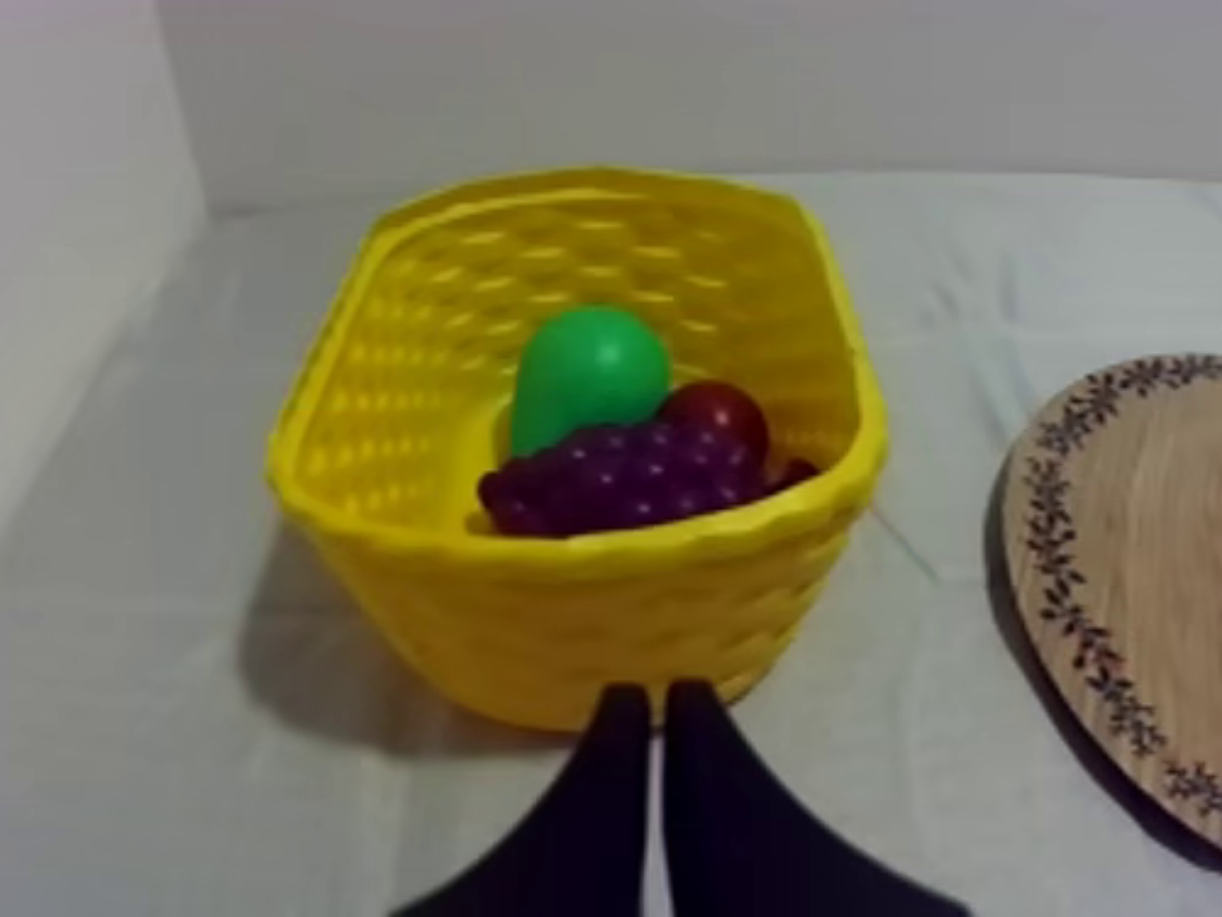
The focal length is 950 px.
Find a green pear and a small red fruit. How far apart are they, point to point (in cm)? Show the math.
Green pear: at (591, 369), depth ≈ 38.2 cm
Small red fruit: at (718, 415), depth ≈ 36.9 cm
Difference in the image plane ≈ 5.4 cm
Depth difference = 38.2 - 36.9 = 1.3 cm
Straight-line distance = √(difference in the image plane² + depth difference²) = √(5.4² + 1.3²) = 5.6 cm
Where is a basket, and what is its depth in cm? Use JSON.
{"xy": [569, 610], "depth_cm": 25.5}
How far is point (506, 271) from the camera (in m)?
0.423
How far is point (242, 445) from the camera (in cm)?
46.0
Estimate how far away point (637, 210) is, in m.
0.414
